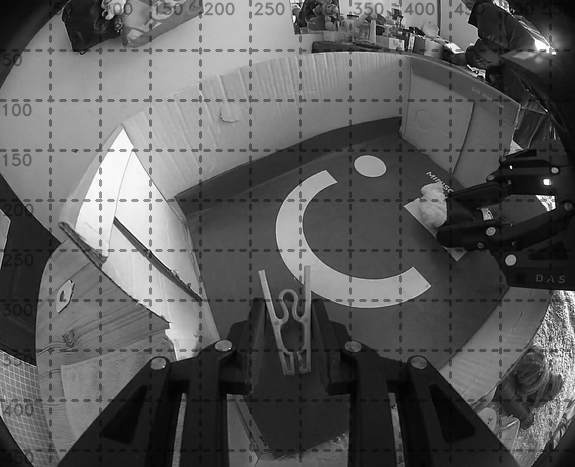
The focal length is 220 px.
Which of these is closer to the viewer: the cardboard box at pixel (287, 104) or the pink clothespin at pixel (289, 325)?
pink clothespin
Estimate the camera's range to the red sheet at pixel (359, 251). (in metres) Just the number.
0.147
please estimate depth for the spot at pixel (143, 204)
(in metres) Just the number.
0.111
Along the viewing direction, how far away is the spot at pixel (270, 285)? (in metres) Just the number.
0.142
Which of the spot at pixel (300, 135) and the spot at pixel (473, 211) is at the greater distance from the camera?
spot at pixel (300, 135)
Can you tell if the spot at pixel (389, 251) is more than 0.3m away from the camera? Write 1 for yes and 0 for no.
0
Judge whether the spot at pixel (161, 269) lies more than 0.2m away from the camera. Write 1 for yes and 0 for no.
0
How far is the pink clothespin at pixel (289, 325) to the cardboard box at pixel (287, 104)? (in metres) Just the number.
0.164
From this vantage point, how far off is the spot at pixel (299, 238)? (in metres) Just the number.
0.159
